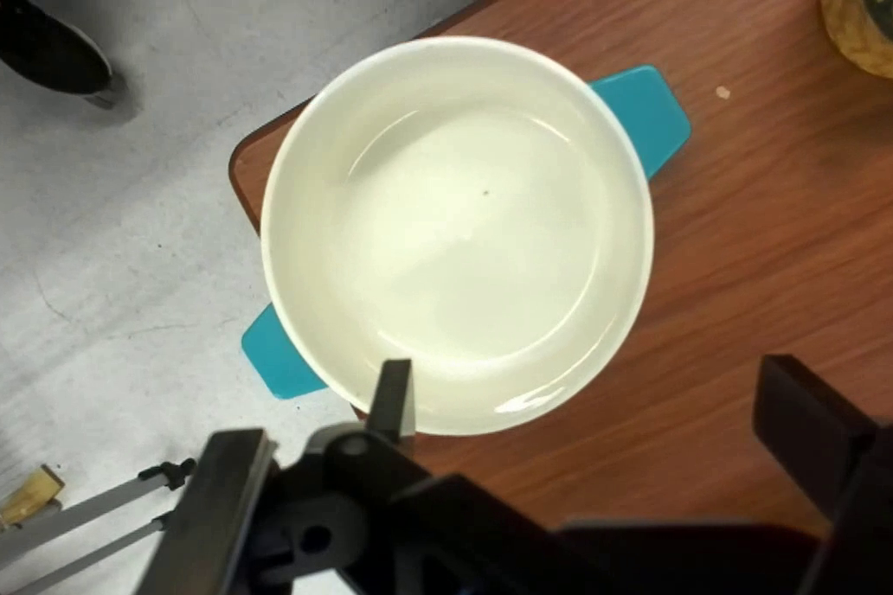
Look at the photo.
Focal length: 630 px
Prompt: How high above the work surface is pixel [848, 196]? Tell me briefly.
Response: Its height is 0 mm.

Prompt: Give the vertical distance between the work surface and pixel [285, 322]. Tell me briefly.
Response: Its height is 65 mm.

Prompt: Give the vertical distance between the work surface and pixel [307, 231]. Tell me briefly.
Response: It's 38 mm up.

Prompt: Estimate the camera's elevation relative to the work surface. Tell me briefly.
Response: The camera is at 266 mm.

